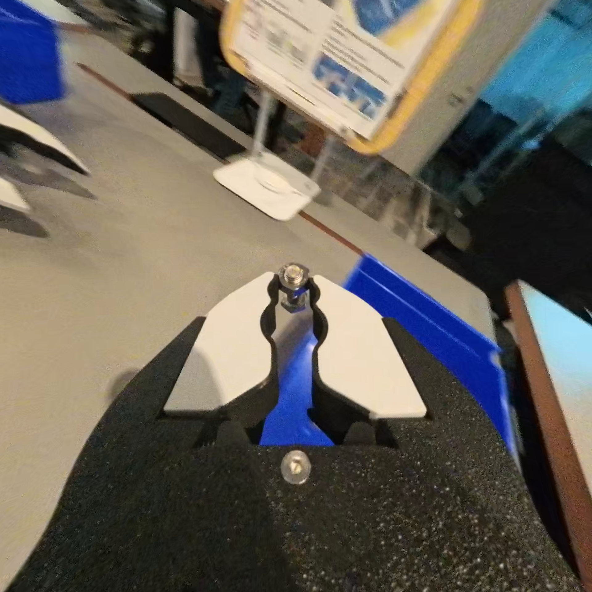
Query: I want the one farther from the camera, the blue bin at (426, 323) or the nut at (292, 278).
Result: blue bin
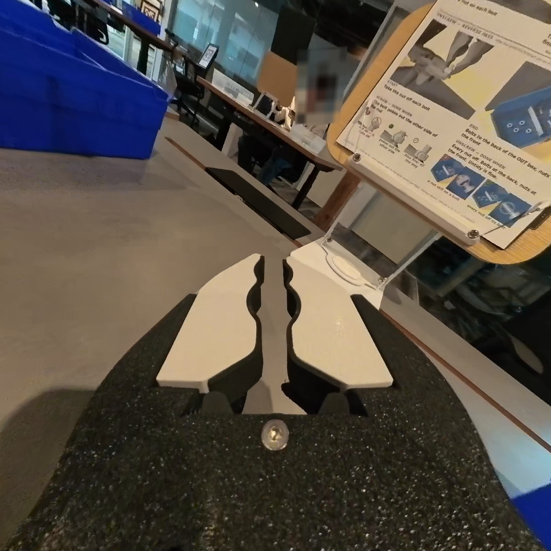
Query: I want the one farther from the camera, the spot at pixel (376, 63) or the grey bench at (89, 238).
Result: spot at pixel (376, 63)
